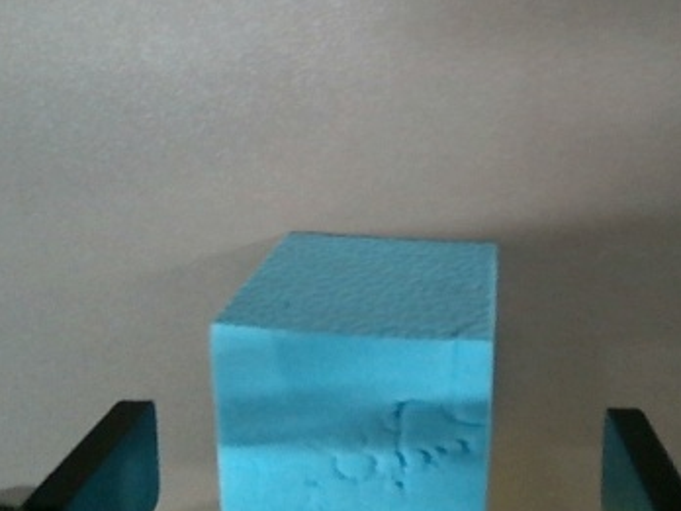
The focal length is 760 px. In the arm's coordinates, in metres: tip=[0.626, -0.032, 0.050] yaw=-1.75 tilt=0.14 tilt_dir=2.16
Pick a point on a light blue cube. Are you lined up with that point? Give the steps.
Light blue cube: at (359, 435)
Going straight down, the gripper lands at: (381, 448)
Offset right in the picture ≈ -0.004 m
Offset up in the picture ≈ 0.004 m
Picture right, in the arm's axes = (cos(yaw), sin(yaw)) = (cos(-1.75), sin(-1.75)) = (-0.178, -0.984)
Picture up, in the arm's axes = (-sin(yaw), cos(yaw)) = (0.984, -0.178)
Move = offset right · picture right + offset up · picture up = -0.004 · (-0.178, -0.984) + 0.004 · (0.984, -0.178) = (0.005, 0.003) m
Goal = tip + move = (0.626, -0.032) + (0.005, 0.003) = (0.631, -0.029) m
Distance to move = √(0.005² + 0.003²) = 0.006 m
Lined up (within 0.02 m)? 0.006 < 0.02, so yes
